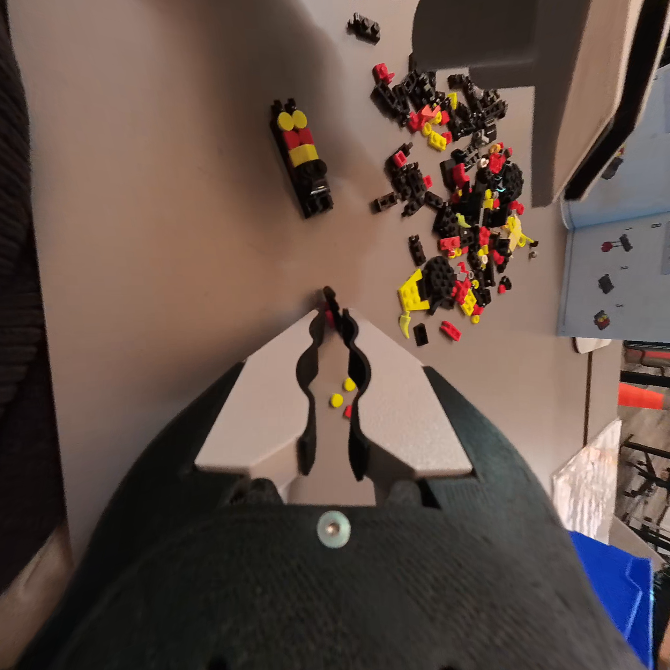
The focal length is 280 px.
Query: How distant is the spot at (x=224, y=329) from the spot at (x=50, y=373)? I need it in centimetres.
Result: Approximately 6.5 centimetres.
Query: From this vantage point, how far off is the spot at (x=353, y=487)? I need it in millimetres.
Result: Approximately 189 millimetres.
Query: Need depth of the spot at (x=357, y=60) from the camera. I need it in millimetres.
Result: Approximately 169 millimetres.
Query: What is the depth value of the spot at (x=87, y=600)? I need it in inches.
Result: Approximately 1.8 inches.
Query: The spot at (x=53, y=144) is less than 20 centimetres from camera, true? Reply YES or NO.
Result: YES.
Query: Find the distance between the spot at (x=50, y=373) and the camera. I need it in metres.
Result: Approximately 0.106 metres.
